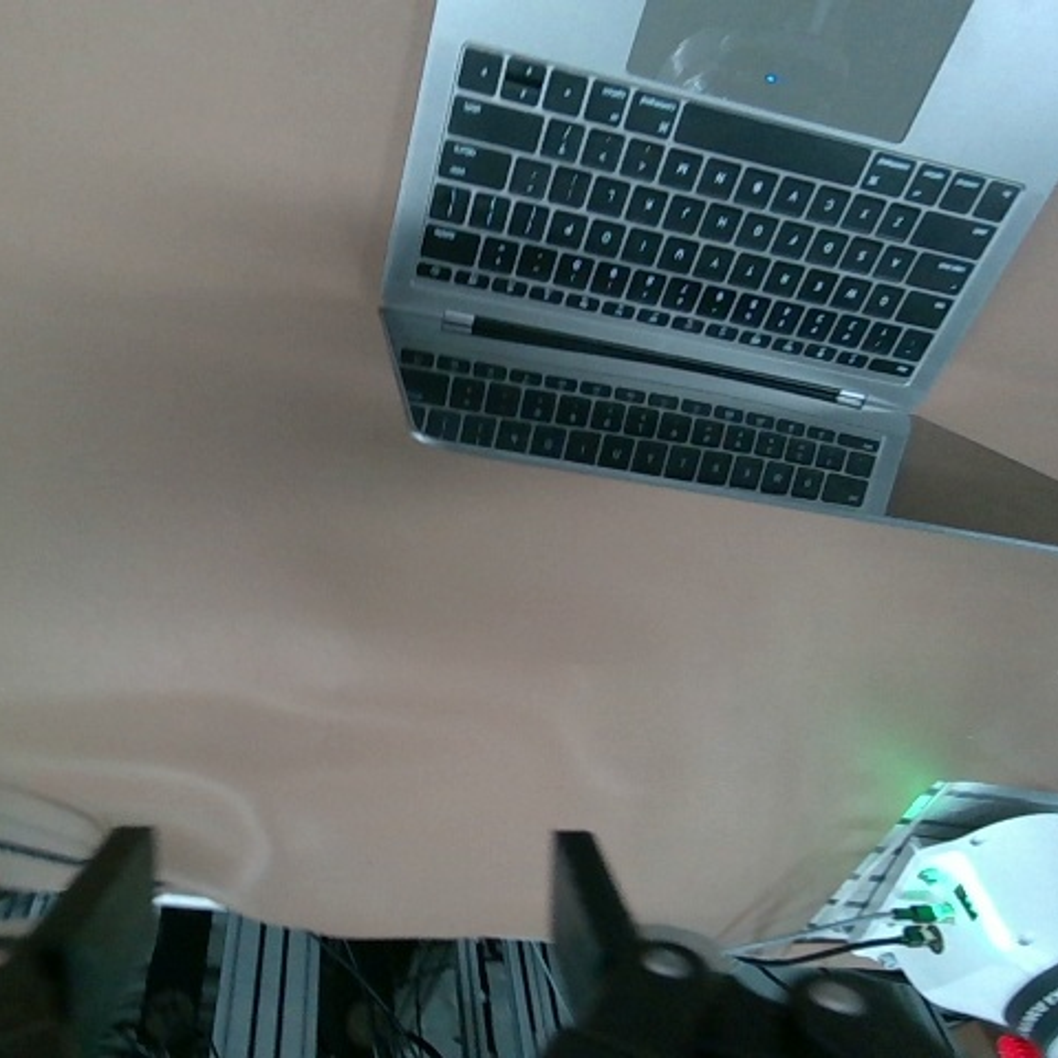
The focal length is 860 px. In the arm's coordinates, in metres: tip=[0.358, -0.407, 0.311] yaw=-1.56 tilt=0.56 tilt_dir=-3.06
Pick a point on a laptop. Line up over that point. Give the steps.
Laptop: at (702, 232)
Going straight down, the gripper lands at: (352, 277)
Offset right in the picture ≈ 0.168 m
Offset up in the picture ≈ 0.018 m
Picture right, in the arm's axes = (cos(yaw), sin(yaw)) = (cos(-1.56), sin(-1.56)) = (0.011, -1.000)
Picture up, in the arm's axes = (-sin(yaw), cos(yaw)) = (1.000, 0.011)
Move = offset right × picture right + offset up × picture up = 0.168 × (0.011, -1.000) + 0.018 × (1.000, 0.011) = (0.020, -0.168) m
New position = tip + move = (0.358, -0.407) + (0.020, -0.168) = (0.378, -0.575) m
Distance to move = √(0.020² + (-0.168)²) = 0.169 m
Lined up to begin with (within 0.02 m)? 0.169 ≥ 0.02, so no
